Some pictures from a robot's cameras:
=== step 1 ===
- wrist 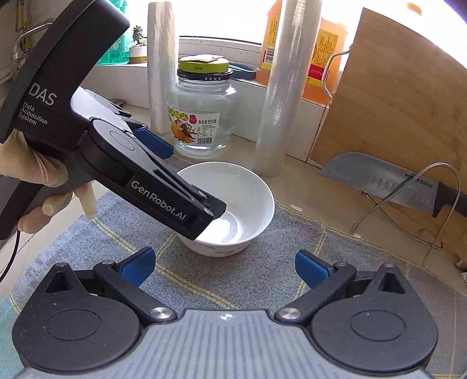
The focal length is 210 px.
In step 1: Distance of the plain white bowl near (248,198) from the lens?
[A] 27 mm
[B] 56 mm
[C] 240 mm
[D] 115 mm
[C] 240 mm

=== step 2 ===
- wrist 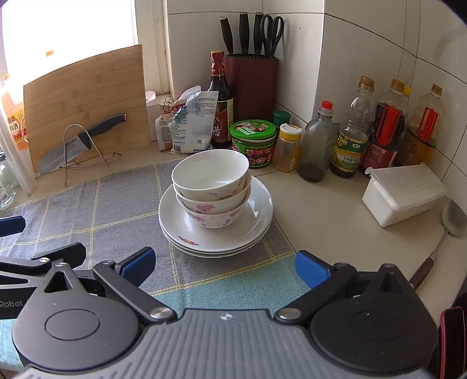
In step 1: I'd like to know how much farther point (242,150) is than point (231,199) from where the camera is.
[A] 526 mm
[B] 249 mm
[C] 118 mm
[C] 118 mm

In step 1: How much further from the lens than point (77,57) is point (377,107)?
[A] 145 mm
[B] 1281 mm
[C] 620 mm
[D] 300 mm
[A] 145 mm

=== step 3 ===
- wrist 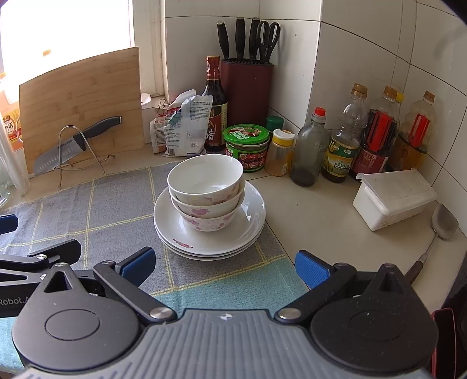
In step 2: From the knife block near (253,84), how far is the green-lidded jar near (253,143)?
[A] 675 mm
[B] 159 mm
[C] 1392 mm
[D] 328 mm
[B] 159 mm

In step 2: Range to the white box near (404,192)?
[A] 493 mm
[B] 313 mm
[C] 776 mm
[B] 313 mm

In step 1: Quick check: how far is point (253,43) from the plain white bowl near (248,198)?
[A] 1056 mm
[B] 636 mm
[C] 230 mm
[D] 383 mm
[D] 383 mm

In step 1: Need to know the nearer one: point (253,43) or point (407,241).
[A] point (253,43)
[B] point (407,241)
[B] point (407,241)

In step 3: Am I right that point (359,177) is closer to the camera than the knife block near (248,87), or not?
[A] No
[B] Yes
[B] Yes

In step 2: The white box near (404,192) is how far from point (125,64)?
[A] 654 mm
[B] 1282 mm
[A] 654 mm

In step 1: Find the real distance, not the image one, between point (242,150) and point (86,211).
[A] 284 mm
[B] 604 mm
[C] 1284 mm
[A] 284 mm

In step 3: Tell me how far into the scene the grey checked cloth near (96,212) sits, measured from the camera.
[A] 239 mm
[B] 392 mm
[B] 392 mm

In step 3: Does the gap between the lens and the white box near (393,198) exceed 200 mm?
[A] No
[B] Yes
[B] Yes

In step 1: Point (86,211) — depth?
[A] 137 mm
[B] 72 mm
[A] 137 mm

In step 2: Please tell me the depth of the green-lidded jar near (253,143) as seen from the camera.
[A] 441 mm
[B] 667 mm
[A] 441 mm

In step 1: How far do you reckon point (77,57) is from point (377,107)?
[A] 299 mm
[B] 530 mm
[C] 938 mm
[A] 299 mm

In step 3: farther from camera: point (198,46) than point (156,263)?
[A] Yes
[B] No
[A] Yes

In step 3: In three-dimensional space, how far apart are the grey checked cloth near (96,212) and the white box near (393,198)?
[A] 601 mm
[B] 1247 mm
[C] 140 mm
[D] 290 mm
[A] 601 mm

